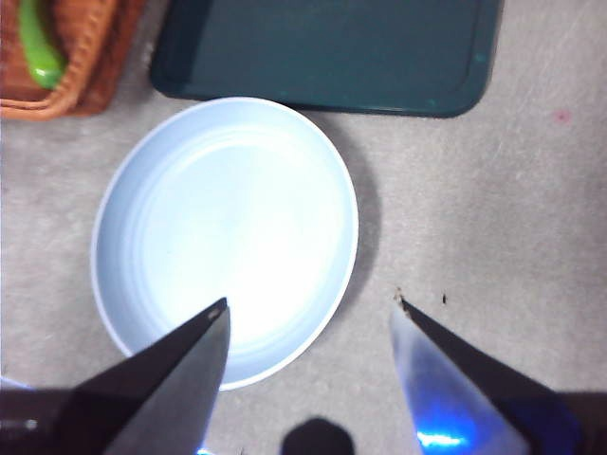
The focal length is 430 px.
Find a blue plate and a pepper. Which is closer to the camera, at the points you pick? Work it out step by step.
Blue plate: at (229, 238), depth ≈ 31.1 cm
Pepper: at (38, 48), depth ≈ 36.0 cm
Depths: 31.1 < 36.0
Closer: blue plate
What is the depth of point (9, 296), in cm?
36.0
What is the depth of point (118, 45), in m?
0.35
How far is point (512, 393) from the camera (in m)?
0.08
